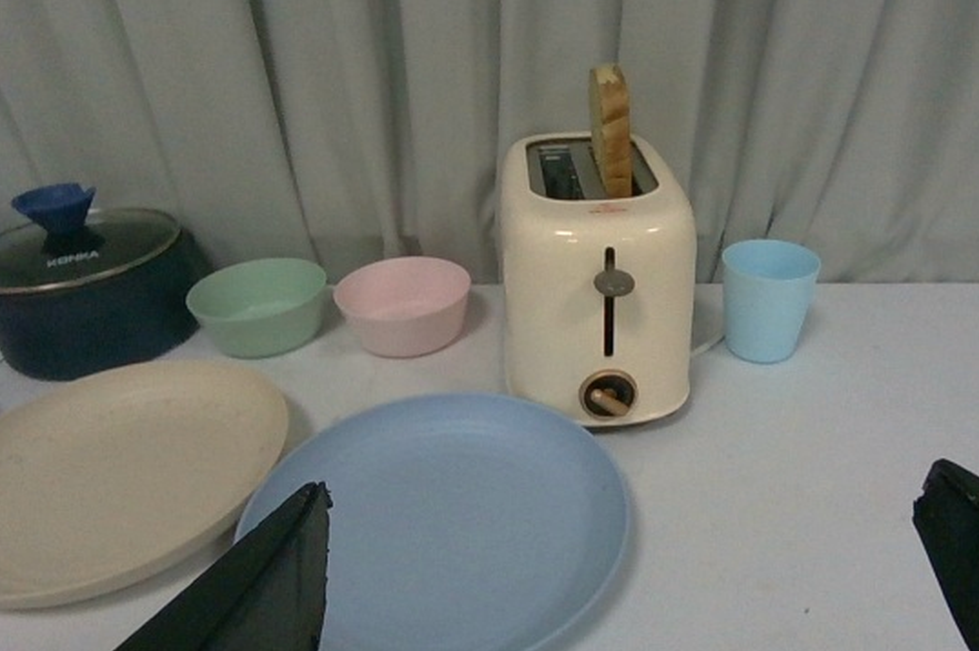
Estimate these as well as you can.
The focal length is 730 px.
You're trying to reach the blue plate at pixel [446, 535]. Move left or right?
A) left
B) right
A
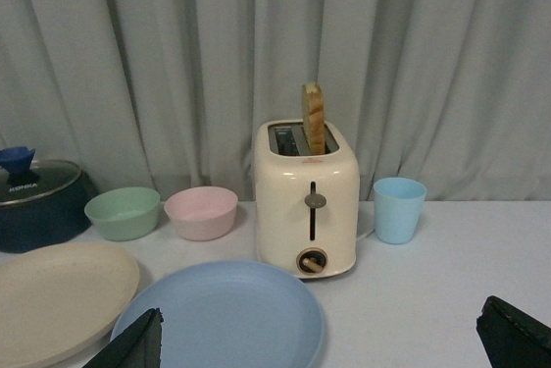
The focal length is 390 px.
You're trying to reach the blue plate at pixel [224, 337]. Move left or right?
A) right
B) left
B
